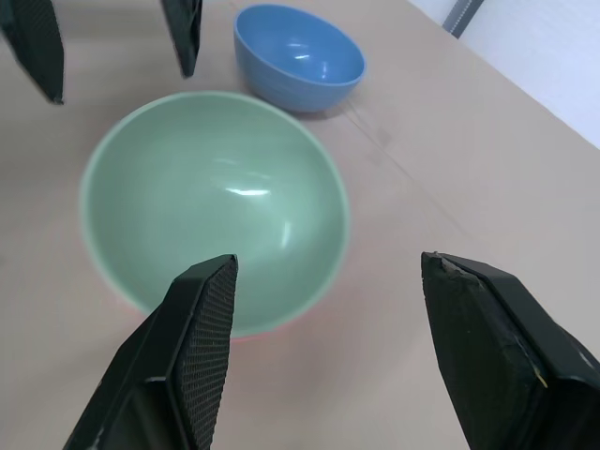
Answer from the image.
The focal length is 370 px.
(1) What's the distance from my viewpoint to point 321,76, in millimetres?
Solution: 385mm
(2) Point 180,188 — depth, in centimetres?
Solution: 24.3cm
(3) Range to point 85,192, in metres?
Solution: 0.172m
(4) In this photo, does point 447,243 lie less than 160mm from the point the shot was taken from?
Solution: No
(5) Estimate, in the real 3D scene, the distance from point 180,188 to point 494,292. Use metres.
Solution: 0.210m
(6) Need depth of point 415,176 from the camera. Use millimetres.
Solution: 377mm
